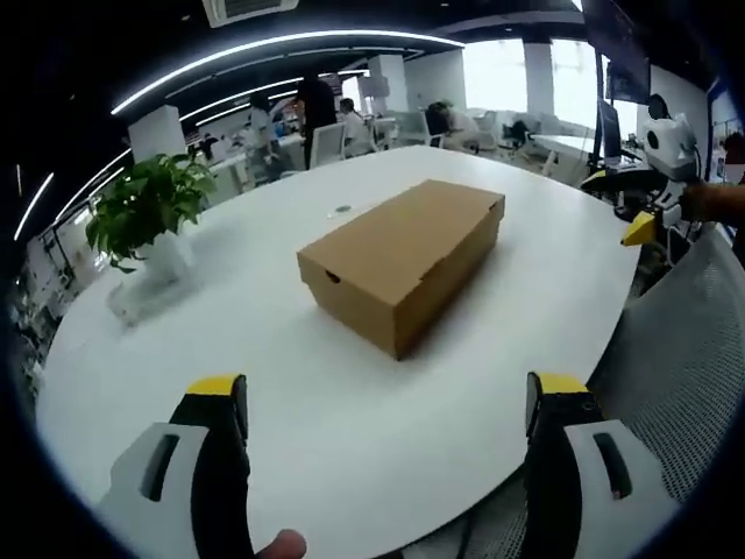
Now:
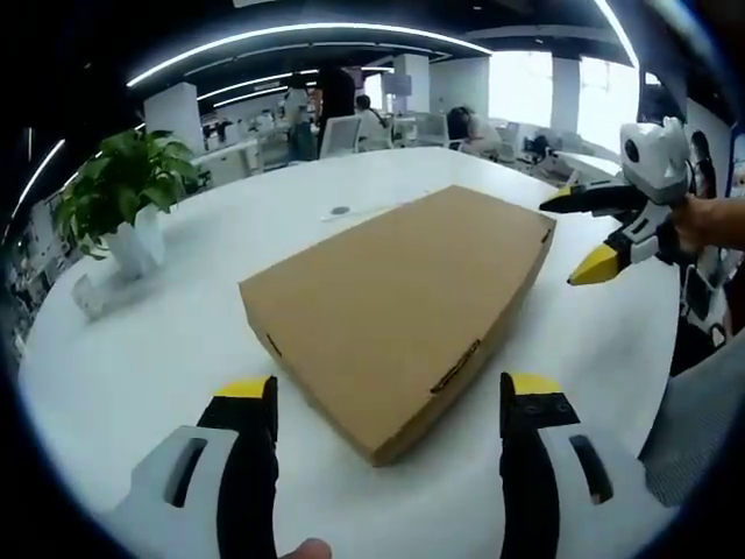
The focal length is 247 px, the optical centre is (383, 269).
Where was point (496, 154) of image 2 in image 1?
[477, 144]
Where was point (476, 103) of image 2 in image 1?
[453, 95]
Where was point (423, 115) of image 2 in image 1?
[402, 115]
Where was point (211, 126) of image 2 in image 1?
[195, 145]
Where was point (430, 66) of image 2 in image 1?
[404, 65]
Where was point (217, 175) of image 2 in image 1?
[210, 192]
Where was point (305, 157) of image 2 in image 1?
[292, 167]
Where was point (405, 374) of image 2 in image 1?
[405, 275]
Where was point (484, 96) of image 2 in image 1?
[460, 88]
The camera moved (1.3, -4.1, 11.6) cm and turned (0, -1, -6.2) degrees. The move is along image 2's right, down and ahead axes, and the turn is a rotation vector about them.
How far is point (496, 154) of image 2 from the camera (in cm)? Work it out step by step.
In image 1: (477, 144)
Lens distortion: too large to triangulate
Depth: about 307.5 cm
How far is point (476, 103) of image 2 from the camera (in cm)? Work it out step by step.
In image 1: (453, 95)
Lens distortion: too large to triangulate
Depth: about 429.2 cm
